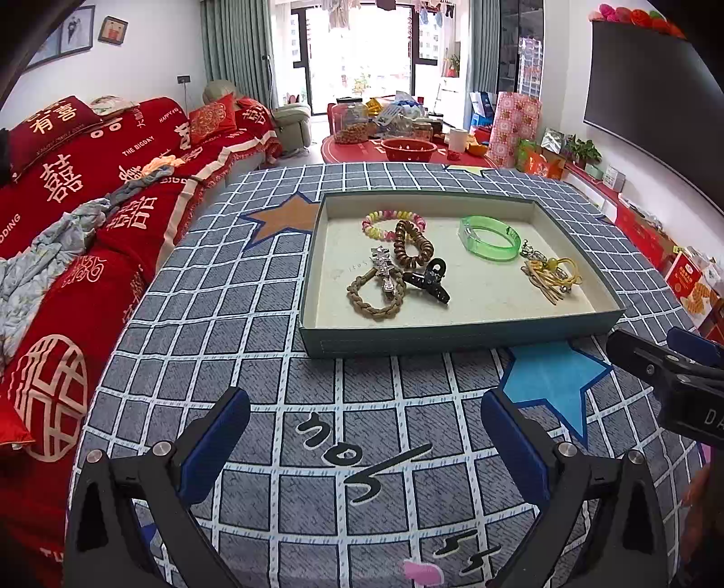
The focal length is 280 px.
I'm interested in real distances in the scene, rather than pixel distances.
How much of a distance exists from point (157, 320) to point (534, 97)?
2936mm

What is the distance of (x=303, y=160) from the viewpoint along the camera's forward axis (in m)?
2.203

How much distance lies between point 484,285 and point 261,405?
215mm

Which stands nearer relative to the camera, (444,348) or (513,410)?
(513,410)

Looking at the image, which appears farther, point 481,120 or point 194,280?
point 481,120

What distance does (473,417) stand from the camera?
0.164 m

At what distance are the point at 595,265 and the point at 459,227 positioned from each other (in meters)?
0.164

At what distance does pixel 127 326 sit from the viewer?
219mm

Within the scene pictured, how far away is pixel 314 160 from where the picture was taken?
2.161 m

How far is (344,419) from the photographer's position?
167 mm

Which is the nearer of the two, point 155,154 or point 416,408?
point 416,408

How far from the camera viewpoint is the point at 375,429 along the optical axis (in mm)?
162

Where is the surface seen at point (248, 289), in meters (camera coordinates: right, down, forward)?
(-0.113, -0.020, 0.254)

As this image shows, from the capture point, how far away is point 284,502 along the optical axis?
129 mm

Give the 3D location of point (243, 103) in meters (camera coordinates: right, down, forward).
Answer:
(-1.119, -1.893, 1.861)

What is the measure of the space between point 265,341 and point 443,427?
5.73 inches

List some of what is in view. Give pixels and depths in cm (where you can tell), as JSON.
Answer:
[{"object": "pastel beaded bracelet", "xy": [385, 222]}, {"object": "coiled brown spiral tie", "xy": [413, 243]}, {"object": "braided brown cord bracelet", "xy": [375, 294]}, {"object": "glittery silver clip", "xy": [383, 267], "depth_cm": 24.3}]

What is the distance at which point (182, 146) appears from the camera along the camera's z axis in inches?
55.87
